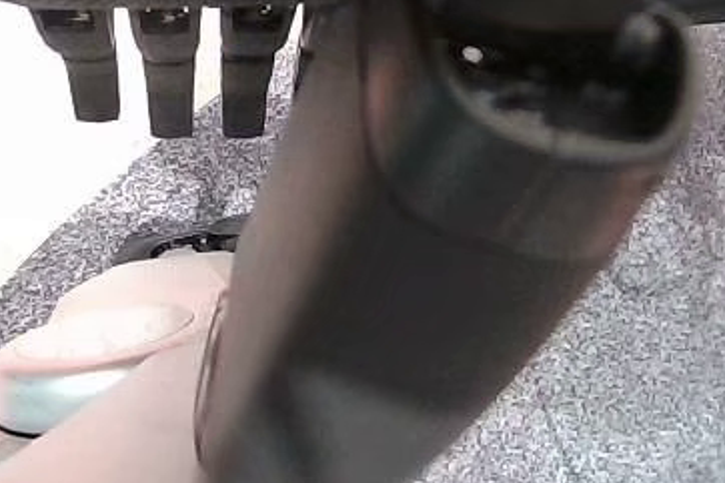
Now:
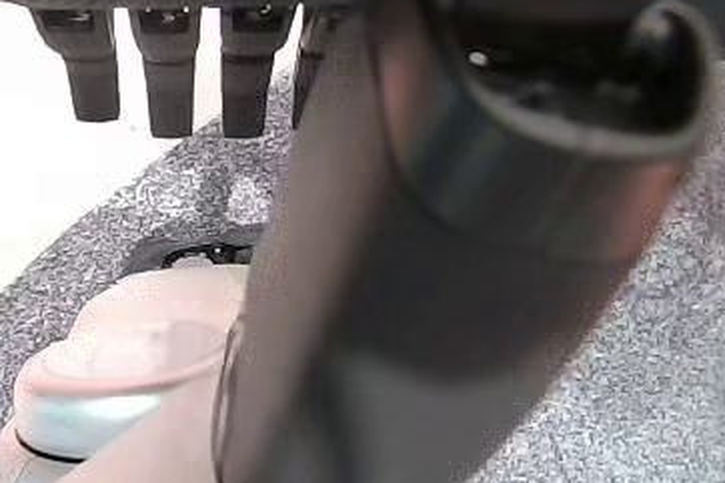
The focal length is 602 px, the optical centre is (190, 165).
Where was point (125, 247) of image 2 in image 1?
[113, 243]
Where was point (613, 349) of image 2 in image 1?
[600, 318]
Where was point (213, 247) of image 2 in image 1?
[198, 238]
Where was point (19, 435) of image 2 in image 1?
out of view
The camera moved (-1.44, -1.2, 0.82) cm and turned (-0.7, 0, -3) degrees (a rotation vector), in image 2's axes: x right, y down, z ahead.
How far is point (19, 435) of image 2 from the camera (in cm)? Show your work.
Same point in image 1: out of view, so can't triangulate
Estimated depth ≈ 21.4 cm
